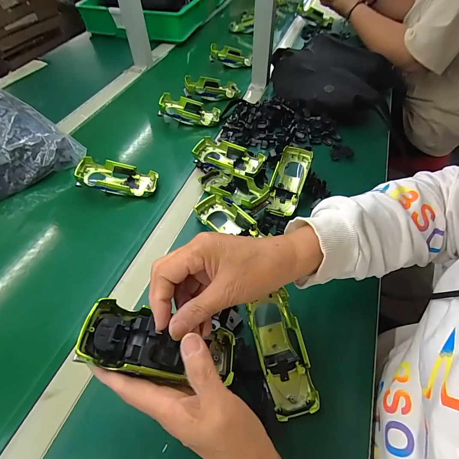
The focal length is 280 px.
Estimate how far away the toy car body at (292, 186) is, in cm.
48.3
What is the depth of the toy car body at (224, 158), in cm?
51.2
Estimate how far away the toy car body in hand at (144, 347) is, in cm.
24.9
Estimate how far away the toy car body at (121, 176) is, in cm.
49.9
